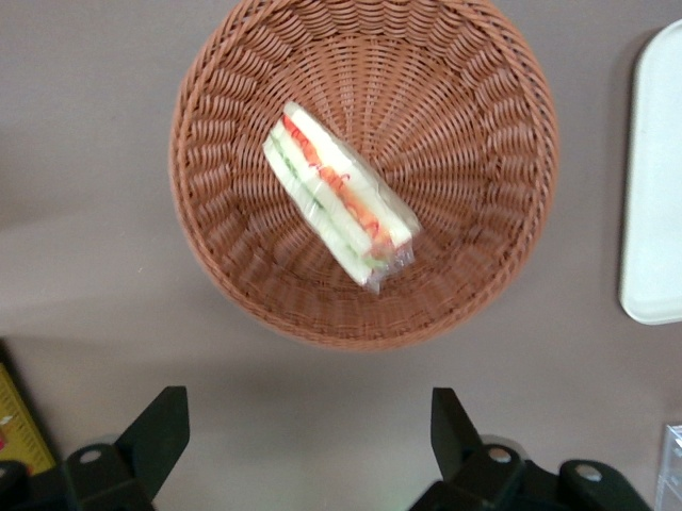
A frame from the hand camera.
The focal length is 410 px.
From the wrist camera's point of view, how high or low is the cream tray seen at <655, 181> relative to the gripper's aim? Reply in plain English.
=> 8.8 centimetres up in the tool frame.
To get the round reddish-brown wicker basket seen at <480, 160> straight ahead of the gripper, up or down in its camera view? Reply in plain English.
=> In the picture, up.
Which way should the end effector shift to line up with the cream tray seen at <655, 181>, left or right? Reply in plain English.
=> Confirmed: right.
how far forward must the claw go to be level with the round reddish-brown wicker basket seen at <480, 160>
Reply in plain English.
=> Still 20.3 centimetres.
Going 12 centimetres along the direction the fingers point: short of the cream tray seen at <655, 181> still? Answer yes or no.
=> Yes.
Need the left-right offset of the round reddish-brown wicker basket seen at <480, 160> wrt the fingertips. Reply in plain English.
=> Something like 12.8 centimetres right.
